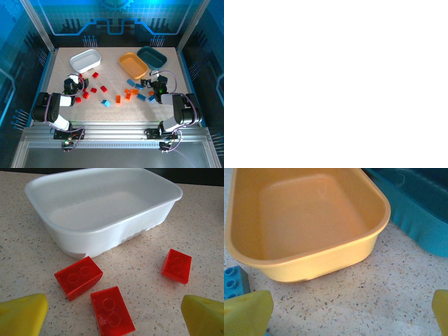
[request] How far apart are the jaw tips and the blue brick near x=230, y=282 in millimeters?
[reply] 142
